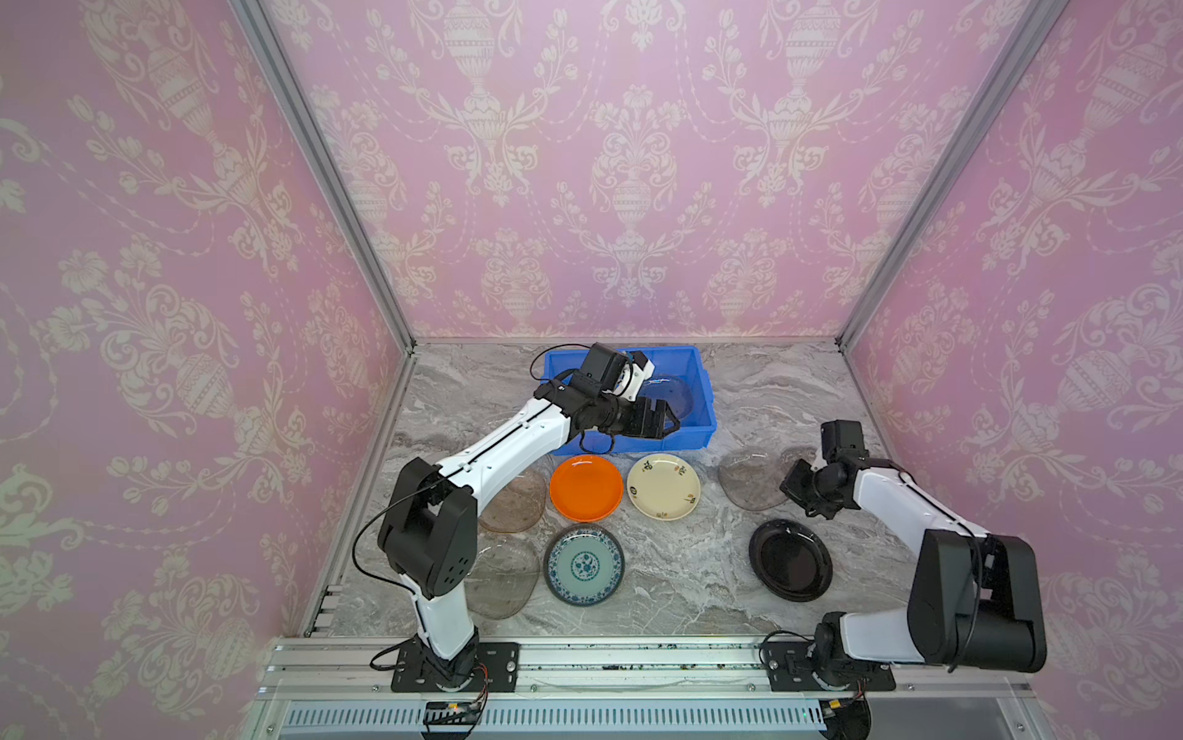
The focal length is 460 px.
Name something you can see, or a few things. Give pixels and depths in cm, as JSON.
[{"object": "blue patterned ceramic plate", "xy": [584, 565], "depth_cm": 85.8}]
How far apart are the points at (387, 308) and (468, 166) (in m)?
0.433
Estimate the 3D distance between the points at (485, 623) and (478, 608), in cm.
2.8
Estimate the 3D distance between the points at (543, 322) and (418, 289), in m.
0.324
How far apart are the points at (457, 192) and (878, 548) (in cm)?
110.2
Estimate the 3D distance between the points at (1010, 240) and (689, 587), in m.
0.818
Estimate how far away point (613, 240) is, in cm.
104.1
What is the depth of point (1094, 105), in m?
0.647
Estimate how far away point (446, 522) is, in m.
0.463
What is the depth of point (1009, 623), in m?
0.432
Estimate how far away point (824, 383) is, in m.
1.145
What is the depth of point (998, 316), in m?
0.804
